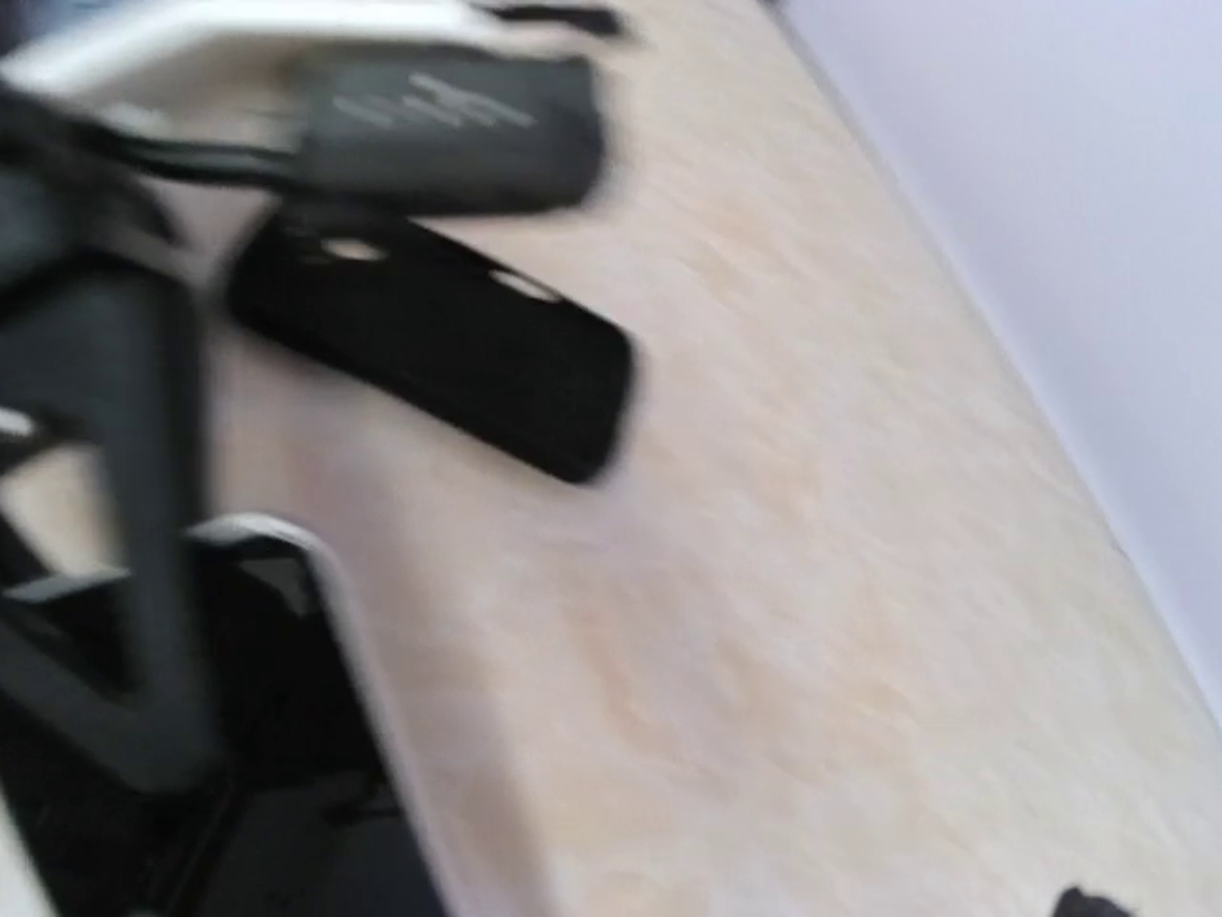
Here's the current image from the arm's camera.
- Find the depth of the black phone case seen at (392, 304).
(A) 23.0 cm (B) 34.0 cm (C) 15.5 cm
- (B) 34.0 cm
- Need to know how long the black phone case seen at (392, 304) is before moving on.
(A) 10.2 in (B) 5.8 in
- (B) 5.8 in
